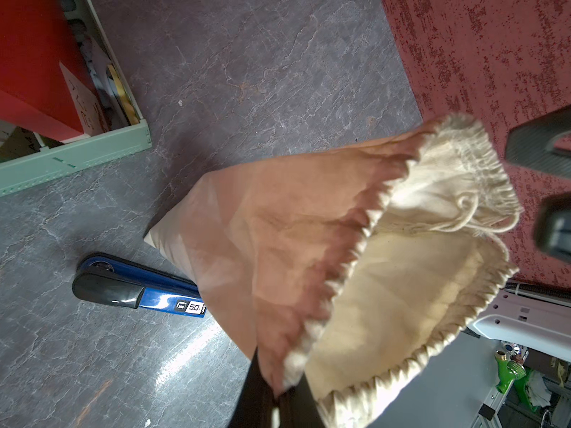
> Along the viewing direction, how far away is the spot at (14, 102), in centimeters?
12.3
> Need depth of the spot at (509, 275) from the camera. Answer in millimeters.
127
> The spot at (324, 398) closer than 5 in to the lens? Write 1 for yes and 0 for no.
1
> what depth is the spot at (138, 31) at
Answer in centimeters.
29.5
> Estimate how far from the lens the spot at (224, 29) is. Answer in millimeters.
345
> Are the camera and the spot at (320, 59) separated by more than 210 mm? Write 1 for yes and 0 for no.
1
